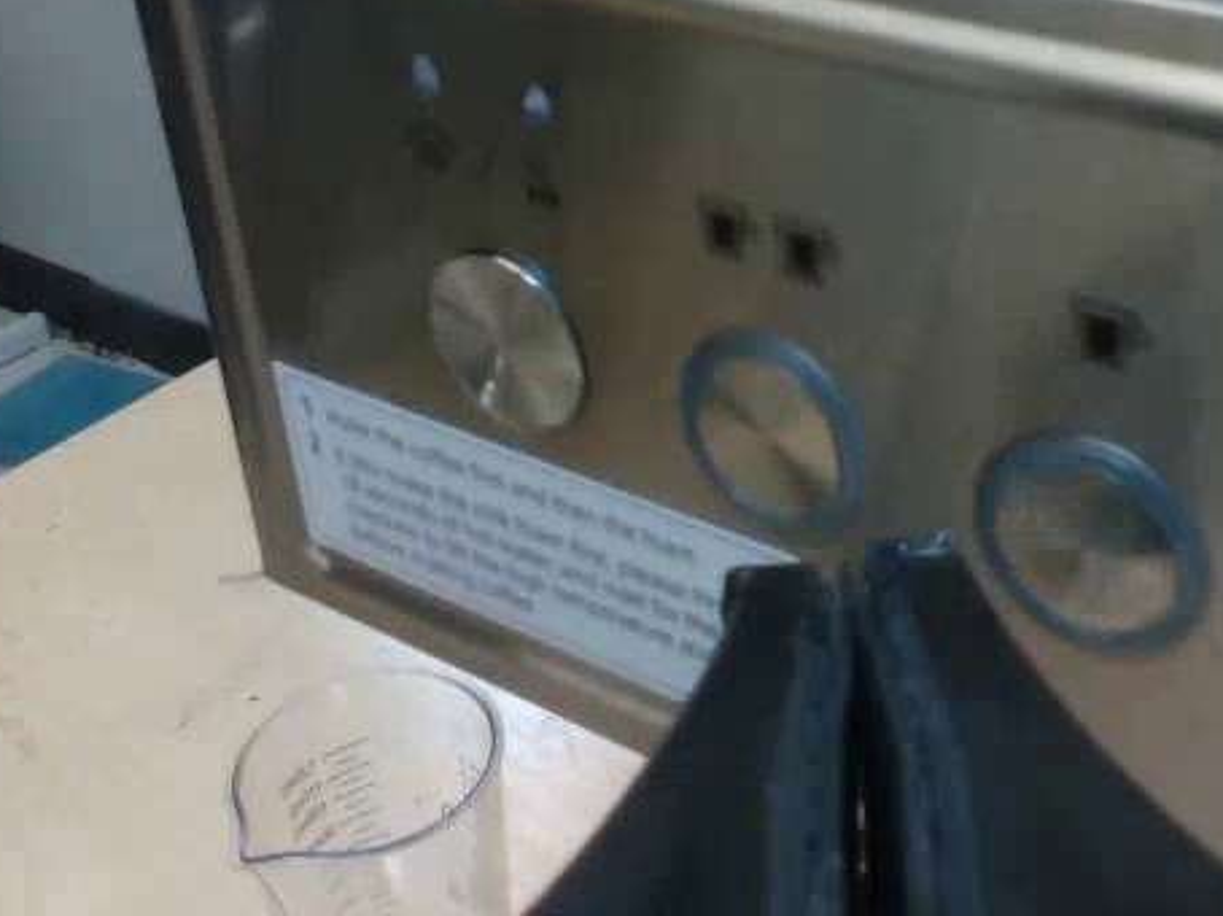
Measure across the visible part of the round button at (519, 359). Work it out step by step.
Real span: about 1.9 cm
Opposite edges: (456, 257), (560, 424)
Span in pixels = sqrt((560 - 456)^2 + (424 - 257)^2) = 197 px
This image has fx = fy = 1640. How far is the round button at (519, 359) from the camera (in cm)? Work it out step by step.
Distance from the camera = focal length * real span / span in pixels = 1640 * 1.9 / 197 = 15.8 cm
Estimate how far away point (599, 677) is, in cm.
17.3
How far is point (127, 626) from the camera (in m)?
0.532
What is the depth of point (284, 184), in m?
0.167
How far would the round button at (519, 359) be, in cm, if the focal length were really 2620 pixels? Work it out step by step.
Distance from the camera = focal length * real span / span in pixels = 2620 * 1.9 / 197 = 25.3 cm
